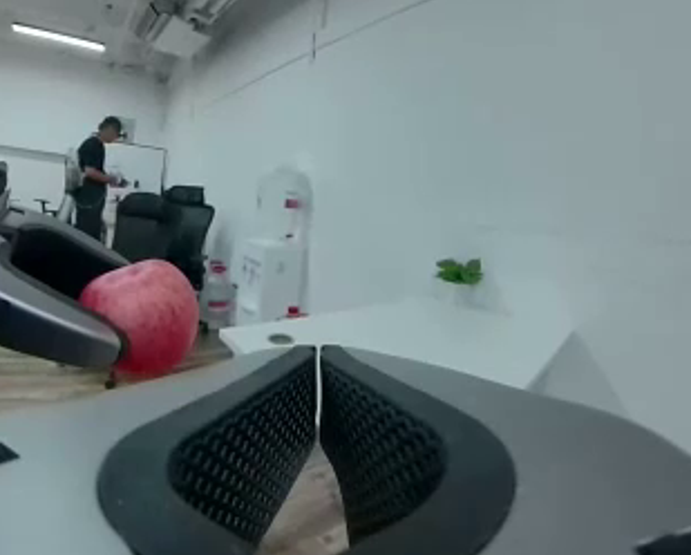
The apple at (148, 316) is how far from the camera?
About 19.0 cm from the camera.
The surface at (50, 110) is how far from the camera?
About 316.7 cm from the camera.
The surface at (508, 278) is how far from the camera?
About 118.0 cm from the camera.
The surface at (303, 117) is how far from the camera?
About 192.2 cm from the camera.
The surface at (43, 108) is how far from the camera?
About 309.7 cm from the camera.
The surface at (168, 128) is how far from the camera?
About 401.9 cm from the camera.
